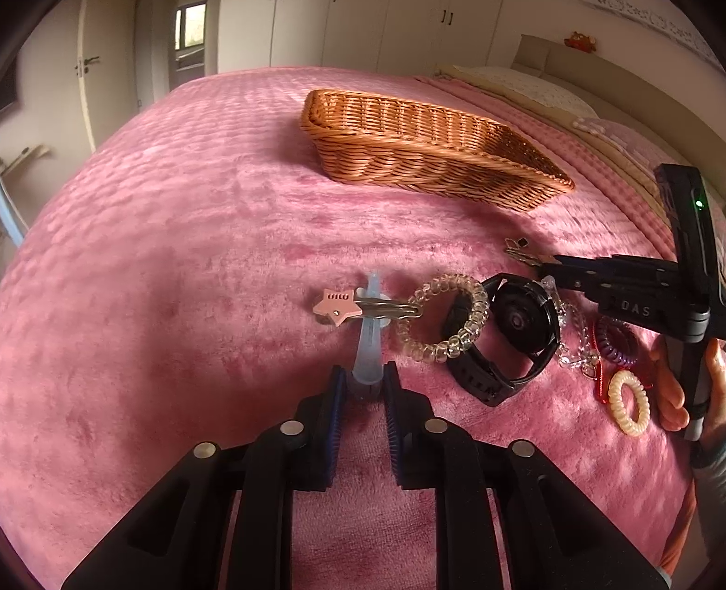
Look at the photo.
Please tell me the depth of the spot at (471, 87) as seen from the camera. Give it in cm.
The depth is 103.6 cm.
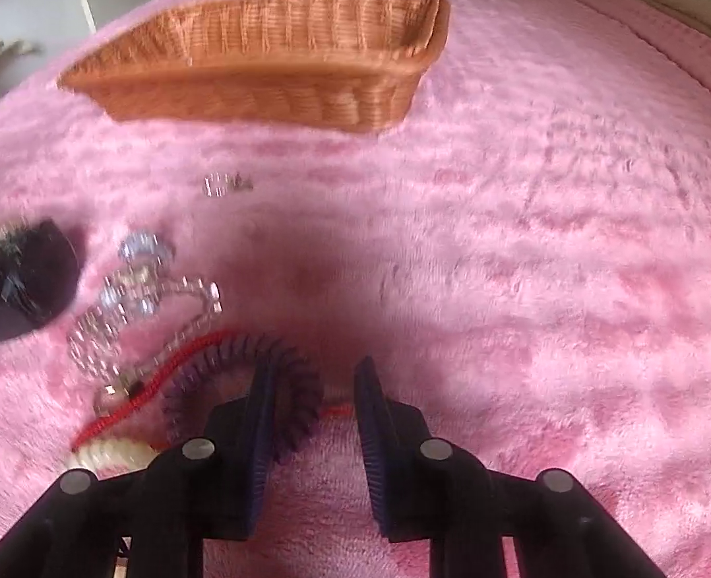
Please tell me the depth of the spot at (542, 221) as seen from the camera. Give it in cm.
The depth is 18.6 cm.
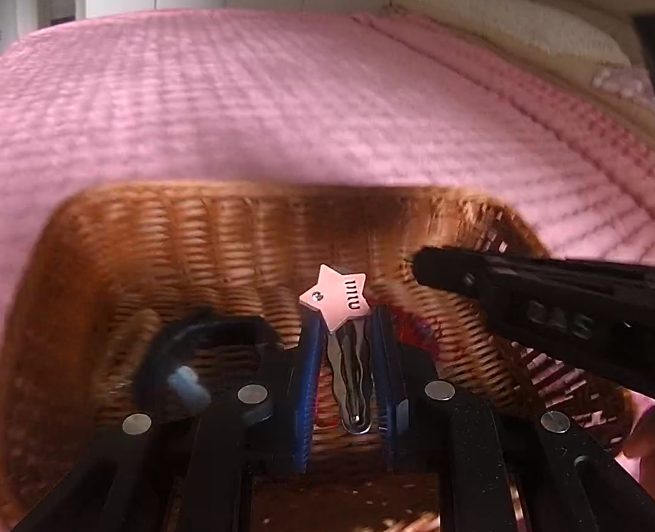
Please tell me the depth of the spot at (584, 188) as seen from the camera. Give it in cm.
The depth is 44.5 cm.
